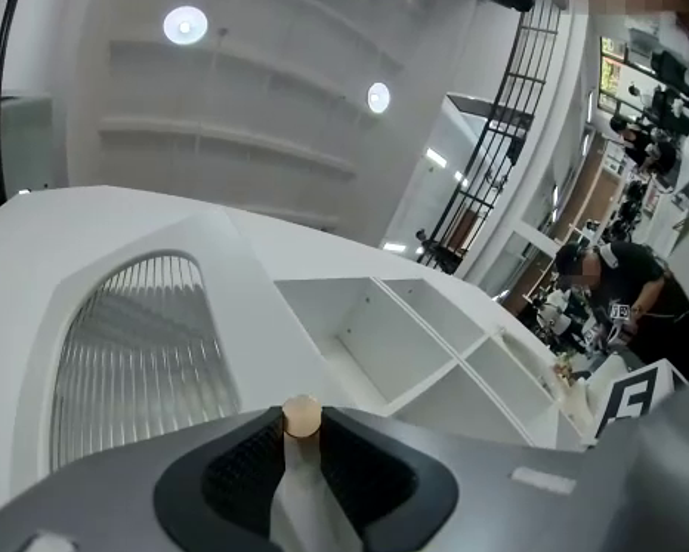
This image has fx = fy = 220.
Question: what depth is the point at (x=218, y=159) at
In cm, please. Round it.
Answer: 334 centimeters

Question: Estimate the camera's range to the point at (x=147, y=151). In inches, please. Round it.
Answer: 101 inches

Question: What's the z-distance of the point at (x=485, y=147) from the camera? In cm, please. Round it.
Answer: 439 centimeters

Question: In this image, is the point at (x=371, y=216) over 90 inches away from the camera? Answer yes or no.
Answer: Yes

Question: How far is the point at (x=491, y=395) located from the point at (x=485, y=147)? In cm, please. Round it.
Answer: 578 centimeters

